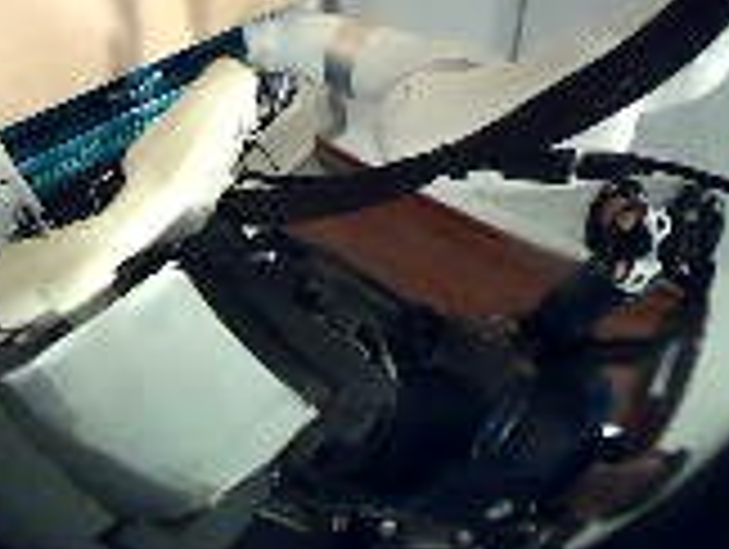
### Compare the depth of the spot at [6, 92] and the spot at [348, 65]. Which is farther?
The spot at [348, 65]

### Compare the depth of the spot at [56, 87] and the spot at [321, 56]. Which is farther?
The spot at [321, 56]

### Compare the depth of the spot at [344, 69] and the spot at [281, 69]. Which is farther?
The spot at [281, 69]

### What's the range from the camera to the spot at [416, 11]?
Roughly 100.3 centimetres

